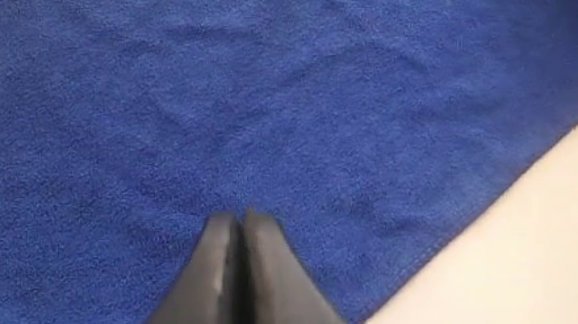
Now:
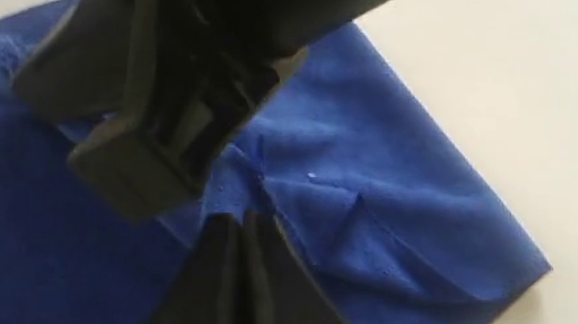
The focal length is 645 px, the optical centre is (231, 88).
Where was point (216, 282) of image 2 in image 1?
on the gripper
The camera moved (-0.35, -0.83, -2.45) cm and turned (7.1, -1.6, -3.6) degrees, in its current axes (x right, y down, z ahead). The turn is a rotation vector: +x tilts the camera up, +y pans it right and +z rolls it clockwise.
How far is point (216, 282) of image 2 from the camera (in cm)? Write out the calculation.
In image 1: it moves with the camera, so can't triangulate
Depth by eye ≈ 9.0 cm
